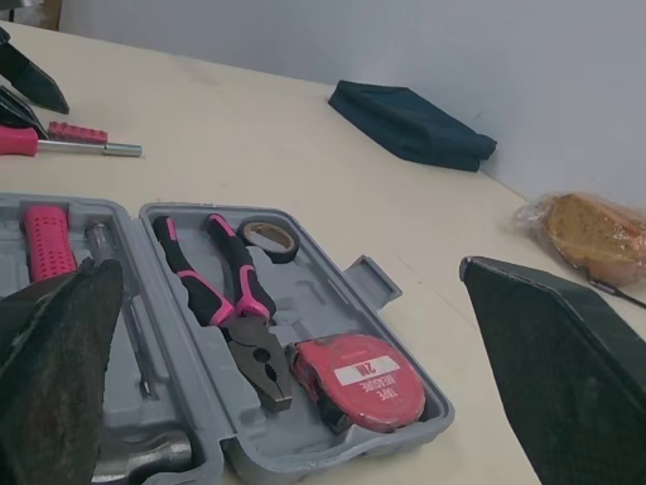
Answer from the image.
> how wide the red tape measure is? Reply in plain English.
2.4 inches or so.
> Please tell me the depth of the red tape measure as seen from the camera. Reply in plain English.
Estimated at 9.4 inches.
